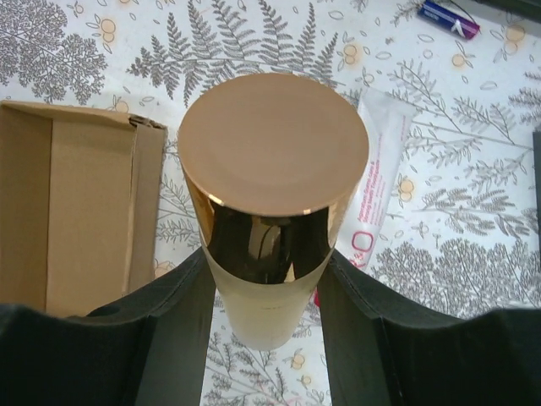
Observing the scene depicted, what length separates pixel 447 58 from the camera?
23.8 cm

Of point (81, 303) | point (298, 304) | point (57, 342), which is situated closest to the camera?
point (57, 342)

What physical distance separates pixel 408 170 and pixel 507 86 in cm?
9.1

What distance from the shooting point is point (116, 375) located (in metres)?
0.056

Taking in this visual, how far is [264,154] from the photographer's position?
64mm

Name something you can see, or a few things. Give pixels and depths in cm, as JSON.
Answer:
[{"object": "small blue battery", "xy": [449, 19], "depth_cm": 22.7}, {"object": "gold cap", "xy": [270, 170], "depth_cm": 6.2}]

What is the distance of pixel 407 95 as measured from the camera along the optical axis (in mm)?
243

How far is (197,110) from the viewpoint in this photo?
70 millimetres

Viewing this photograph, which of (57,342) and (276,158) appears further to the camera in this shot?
(276,158)

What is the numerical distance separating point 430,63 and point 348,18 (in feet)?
0.223

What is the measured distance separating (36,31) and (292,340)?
1.028ft

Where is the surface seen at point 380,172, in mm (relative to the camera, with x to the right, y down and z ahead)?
(77, -24, 231)

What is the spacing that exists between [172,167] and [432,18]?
0.712 feet

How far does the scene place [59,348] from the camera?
0.136 feet

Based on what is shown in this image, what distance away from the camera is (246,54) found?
24.5 centimetres

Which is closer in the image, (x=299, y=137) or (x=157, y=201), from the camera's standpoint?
(x=299, y=137)

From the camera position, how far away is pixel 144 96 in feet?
0.828

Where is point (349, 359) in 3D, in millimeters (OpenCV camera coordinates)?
(20, 38, 83)
